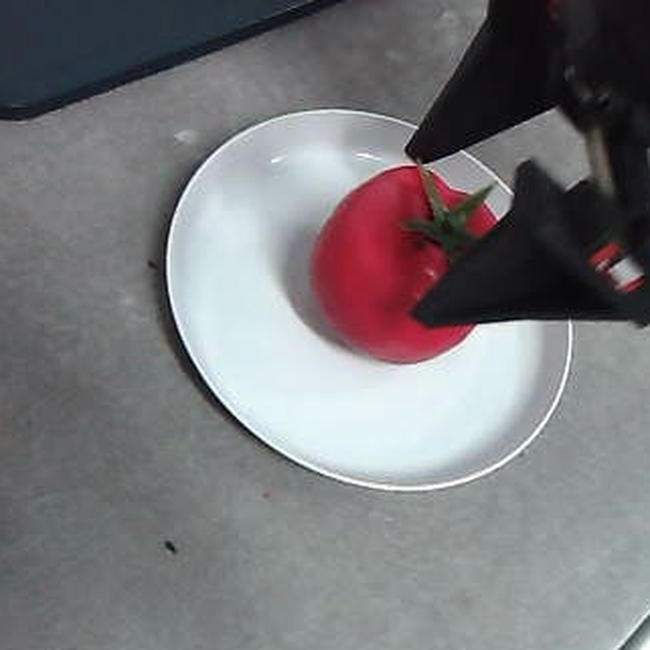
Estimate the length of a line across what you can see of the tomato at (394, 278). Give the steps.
Physical size: about 7.9 cm
Endpoints: (378, 356), (419, 168)
Apparent size = sqrt((419 - 378)^2 + (356 - 168)^2) = 192 px
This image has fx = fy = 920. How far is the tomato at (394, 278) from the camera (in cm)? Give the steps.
Distance = focal length * physical size / apparent size = 920 * 7.9 / 192 = 37.9 cm
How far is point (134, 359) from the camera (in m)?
0.377
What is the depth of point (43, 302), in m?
0.371
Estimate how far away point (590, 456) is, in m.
0.443
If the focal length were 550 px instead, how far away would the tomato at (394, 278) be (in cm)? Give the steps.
Distance = focal length * physical size / apparent size = 550 * 7.9 / 192 = 22.6 cm
